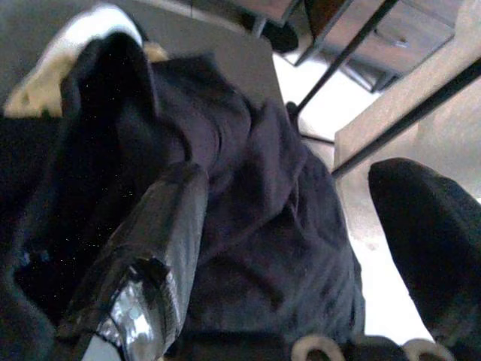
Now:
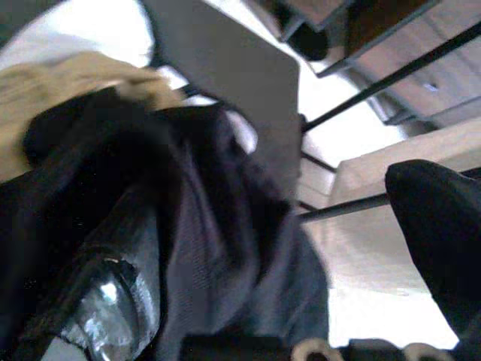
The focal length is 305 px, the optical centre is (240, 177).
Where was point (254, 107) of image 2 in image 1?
[235, 78]
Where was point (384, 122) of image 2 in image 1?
[369, 90]
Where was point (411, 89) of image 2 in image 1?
[383, 50]
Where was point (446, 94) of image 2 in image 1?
[417, 46]
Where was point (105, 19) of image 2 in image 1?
[104, 22]
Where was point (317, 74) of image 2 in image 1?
[294, 65]
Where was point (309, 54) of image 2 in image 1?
[280, 48]
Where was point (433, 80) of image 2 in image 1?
[399, 35]
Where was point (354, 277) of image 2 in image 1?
[376, 224]
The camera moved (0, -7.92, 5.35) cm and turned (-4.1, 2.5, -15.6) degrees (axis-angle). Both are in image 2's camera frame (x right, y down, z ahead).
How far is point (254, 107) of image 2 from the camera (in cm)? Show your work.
Match in image 1: (235, 78)
Lens distortion: small
With the camera's turn undone = (235, 78) rotated by (4.1, -2.5, 15.6) degrees = (252, 54)
Parallax in y = 54 - 107 = -53 px
Pixels from centre = 54 - 177 = -123 px
Depth = (focal length * move down - pixels from centre * move ahead) / parallax = (305 * (-7.92) - (-123) * 5.35) / (-53) = (-2415.6 - (-658.05)) / (-53) = -1757.55 / (-53) = 33.2 cm
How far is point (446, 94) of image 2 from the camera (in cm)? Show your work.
Match in image 1: (417, 46)
Lens distortion: small
With the camera's turn undone = (417, 46) rotated by (4.1, -2.5, 15.6) degrees = (436, 75)
Parallax in y = 75 - 94 = -19 px
Pixels from centre = 75 - 177 = -102 px
Depth = (focal length * move down - pixels from centre * move ahead) / parallax = (305 * (-7.92) - (-102) * 5.35) / (-19) = (-2415.6 - (-545.7)) / (-19) = -1869.9 / (-19) = 98.4 cm
